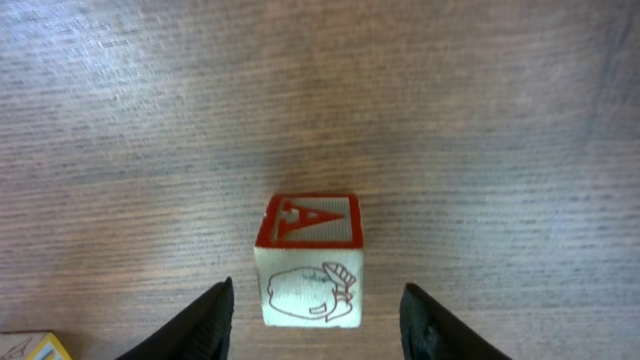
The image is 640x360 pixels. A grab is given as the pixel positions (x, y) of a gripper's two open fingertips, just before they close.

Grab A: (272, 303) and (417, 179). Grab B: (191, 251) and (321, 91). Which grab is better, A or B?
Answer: A

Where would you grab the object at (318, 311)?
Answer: [[239, 232], [391, 235]]

